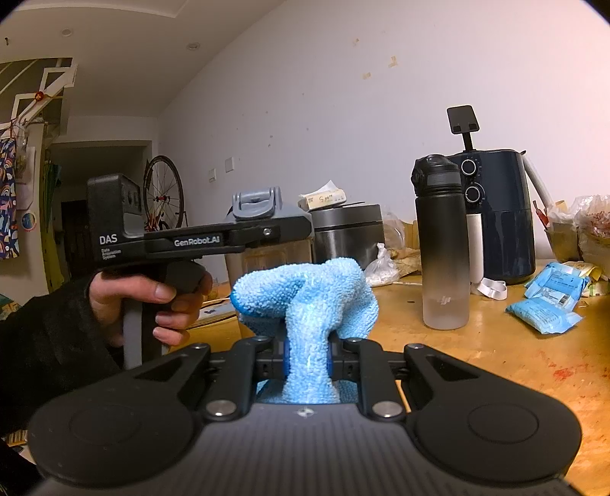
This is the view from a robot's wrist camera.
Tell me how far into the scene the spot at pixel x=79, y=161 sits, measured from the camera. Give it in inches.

Roughly 92.5 inches from the viewpoint.

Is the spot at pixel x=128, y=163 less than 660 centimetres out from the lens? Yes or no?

yes

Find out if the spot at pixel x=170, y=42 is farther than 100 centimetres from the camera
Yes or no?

yes

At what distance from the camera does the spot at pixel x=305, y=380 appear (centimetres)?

It's 9.0 centimetres away.

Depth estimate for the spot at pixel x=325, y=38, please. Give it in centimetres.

Approximately 112.5 centimetres.

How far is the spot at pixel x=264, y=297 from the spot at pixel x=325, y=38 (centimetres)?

Roughly 152.6 centimetres.

